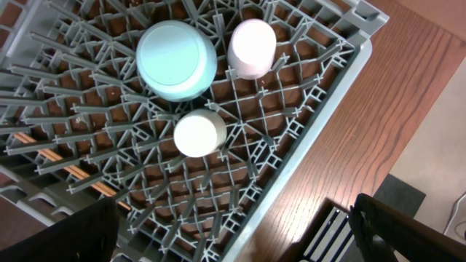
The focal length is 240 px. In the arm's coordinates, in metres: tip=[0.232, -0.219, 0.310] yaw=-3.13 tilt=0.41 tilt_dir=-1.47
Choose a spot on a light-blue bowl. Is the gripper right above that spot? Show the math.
Light-blue bowl: pixel (175, 51)
Where the gripper would land: (238, 145)
Gap right in the image: about -0.084 m
Gap up in the image: about 0.134 m
Image right, in the arm's axes = (cos(yaw), sin(yaw)) = (cos(-3.13), sin(-3.13)) = (-1.000, -0.012)
Image up, in the arm's axes = (-sin(yaw), cos(yaw)) = (0.012, -1.000)
Move = gap right * image right + gap up * image up = -0.084 * (-1.000, -0.012) + 0.134 * (0.012, -1.000) = (0.086, -0.133) m
Goal = tip + move = (0.232, -0.219) + (0.086, -0.133) = (0.318, -0.352) m
Length of the move = sqrt(0.086^2 + (-0.133)^2) = 0.158 m
Lined up (within 0.02 m)? 0.158 >= 0.02, so no
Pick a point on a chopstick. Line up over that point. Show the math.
Chopstick: pixel (78, 173)
Where the gripper would land: (238, 145)
Gap right in the image: about -0.281 m
Gap up in the image: about -0.053 m
Image right, in the arm's axes = (cos(yaw), sin(yaw)) = (cos(-3.13), sin(-3.13)) = (-1.000, -0.012)
Image up, in the arm's axes = (-sin(yaw), cos(yaw)) = (0.012, -1.000)
Move = gap right * image right + gap up * image up = -0.281 * (-1.000, -0.012) + (-0.053) * (0.012, -1.000) = (0.280, 0.056) m
Goal = tip + move = (0.232, -0.219) + (0.280, 0.056) = (0.512, -0.163) m
Length of the move = sqrt(0.280^2 + 0.056^2) = 0.286 m
Lined up already (within 0.02 m)? 0.286 >= 0.02, so no
